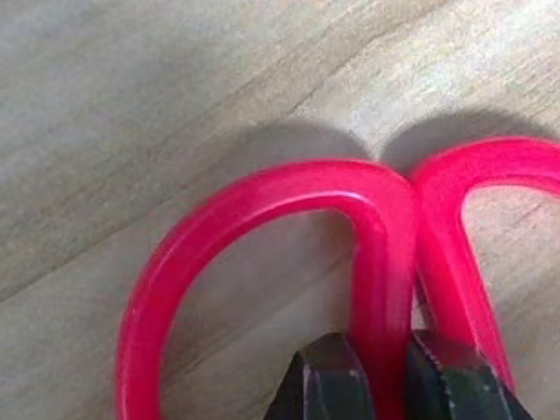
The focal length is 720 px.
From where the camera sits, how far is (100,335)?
0.10 m

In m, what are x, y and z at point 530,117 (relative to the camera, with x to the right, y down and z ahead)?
(0.040, -0.015, 0.116)

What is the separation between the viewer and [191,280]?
0.10 m

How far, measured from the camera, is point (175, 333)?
10.1 cm

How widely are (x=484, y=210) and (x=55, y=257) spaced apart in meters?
0.07

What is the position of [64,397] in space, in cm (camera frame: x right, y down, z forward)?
(-3.0, 2.6, 9.9)

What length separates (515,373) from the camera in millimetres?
113

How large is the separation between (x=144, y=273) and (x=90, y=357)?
0.051 ft

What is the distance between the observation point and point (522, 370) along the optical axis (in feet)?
0.37

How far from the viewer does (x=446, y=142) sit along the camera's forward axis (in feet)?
0.37

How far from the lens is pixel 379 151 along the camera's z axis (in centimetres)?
11.0

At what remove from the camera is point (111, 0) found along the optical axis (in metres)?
0.10

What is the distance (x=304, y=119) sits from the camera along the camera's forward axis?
109mm

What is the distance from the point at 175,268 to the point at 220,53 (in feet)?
0.11

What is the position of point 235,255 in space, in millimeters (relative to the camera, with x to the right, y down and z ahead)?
(-6, 7, 104)

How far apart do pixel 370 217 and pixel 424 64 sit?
1.17 inches

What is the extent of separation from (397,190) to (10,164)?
5.2 centimetres

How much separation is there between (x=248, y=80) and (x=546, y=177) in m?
0.05
